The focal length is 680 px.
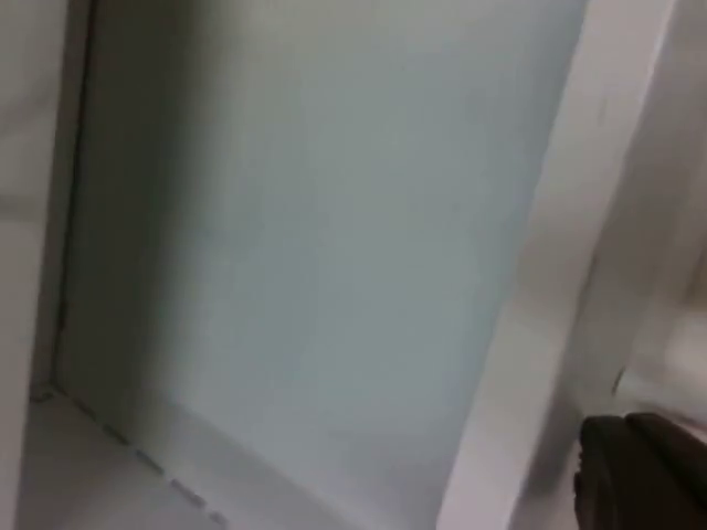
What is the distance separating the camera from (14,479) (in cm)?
19.1

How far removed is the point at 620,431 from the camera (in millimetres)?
109

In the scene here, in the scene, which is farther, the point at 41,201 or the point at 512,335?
the point at 41,201

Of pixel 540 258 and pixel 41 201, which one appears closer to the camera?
pixel 540 258

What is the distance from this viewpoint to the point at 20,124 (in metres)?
0.164

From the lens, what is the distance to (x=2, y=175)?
164 millimetres

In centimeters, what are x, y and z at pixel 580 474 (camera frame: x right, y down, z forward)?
(3.9, 3.5, 12.0)

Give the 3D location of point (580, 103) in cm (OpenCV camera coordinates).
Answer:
(3.2, -2.5, 9.9)

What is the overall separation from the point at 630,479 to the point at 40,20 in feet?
0.517

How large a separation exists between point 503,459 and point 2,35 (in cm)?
14.0

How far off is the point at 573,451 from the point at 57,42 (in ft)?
0.488

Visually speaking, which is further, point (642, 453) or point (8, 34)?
point (8, 34)

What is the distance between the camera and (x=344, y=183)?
215mm

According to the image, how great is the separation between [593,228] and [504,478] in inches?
1.60

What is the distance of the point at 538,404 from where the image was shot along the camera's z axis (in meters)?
0.103

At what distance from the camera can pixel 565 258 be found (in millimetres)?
100

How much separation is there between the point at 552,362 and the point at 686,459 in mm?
23

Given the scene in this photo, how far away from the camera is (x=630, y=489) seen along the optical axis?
91mm

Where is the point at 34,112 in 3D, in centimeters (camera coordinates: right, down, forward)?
(-7.8, -4.0, 16.6)

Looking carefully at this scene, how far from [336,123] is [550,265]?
0.419 ft

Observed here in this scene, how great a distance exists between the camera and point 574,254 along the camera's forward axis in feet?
0.327
